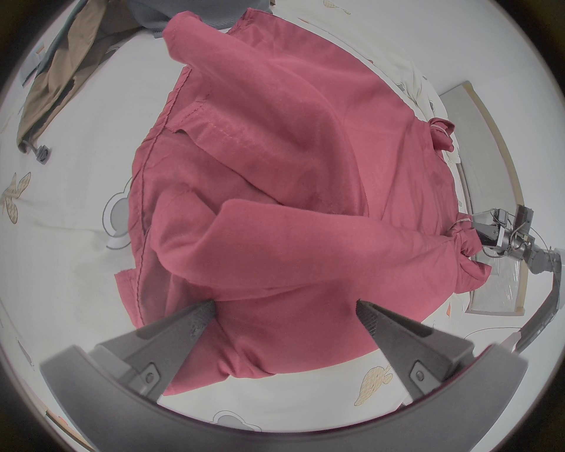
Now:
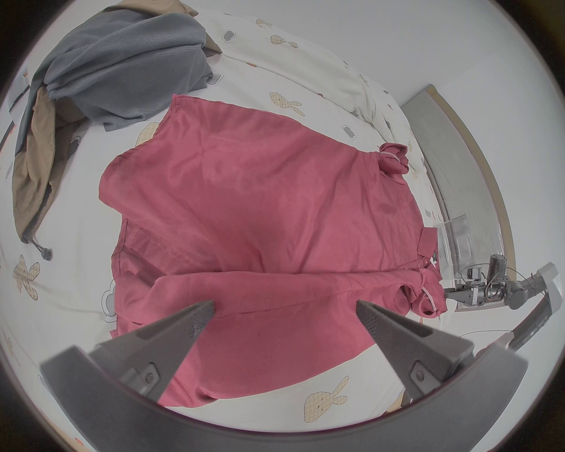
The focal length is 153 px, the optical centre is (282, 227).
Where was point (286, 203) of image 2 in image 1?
[370, 131]
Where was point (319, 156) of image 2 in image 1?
[389, 103]
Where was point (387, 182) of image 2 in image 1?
[435, 155]
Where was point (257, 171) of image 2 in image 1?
[340, 92]
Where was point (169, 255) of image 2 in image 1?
[236, 144]
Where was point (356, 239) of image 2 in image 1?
[421, 195]
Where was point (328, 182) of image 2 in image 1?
[399, 128]
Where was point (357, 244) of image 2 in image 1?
[422, 200]
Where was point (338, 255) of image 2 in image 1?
[411, 203]
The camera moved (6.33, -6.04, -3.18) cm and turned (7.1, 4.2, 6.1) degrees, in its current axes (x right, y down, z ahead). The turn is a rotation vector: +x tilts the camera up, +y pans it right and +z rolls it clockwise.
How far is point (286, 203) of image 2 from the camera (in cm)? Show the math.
Match in image 1: (370, 131)
Lens distortion: too large to triangulate
Depth ≈ 17.3 cm
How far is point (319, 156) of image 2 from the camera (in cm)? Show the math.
Match in image 1: (389, 103)
Lens distortion: too large to triangulate
Depth ≈ 20.9 cm
